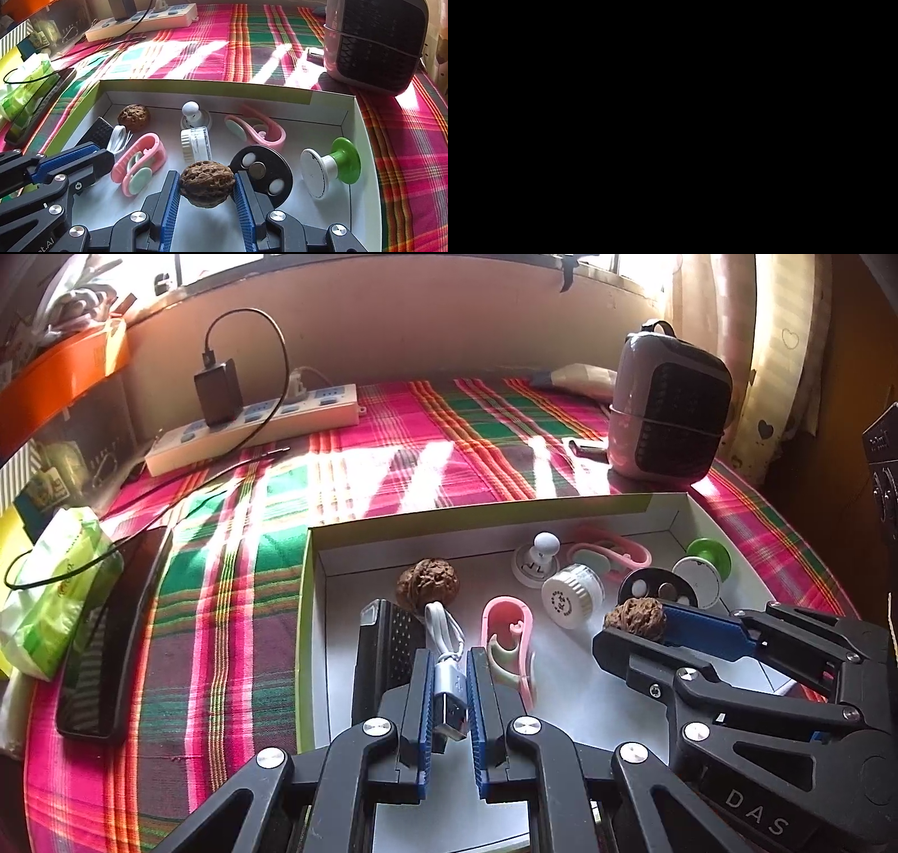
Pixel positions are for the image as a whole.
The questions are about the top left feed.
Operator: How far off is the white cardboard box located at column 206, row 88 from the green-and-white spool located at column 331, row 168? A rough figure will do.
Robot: The real-world distance between the green-and-white spool located at column 331, row 168 and the white cardboard box located at column 206, row 88 is approximately 11 centimeters.
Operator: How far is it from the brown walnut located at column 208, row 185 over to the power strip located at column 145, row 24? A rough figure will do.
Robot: From the brown walnut located at column 208, row 185 to the power strip located at column 145, row 24 it is 35 centimeters.
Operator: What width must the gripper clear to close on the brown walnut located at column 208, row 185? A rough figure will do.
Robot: The real-world width of the brown walnut located at column 208, row 185 is close to 3 centimeters.
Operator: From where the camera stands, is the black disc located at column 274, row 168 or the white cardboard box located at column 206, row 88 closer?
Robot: The nearer to the camera, of the black disc located at column 274, row 168 and the white cardboard box located at column 206, row 88, is the black disc.
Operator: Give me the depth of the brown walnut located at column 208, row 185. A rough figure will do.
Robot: The distance from the camera to the brown walnut located at column 208, row 185 is 10 centimeters.
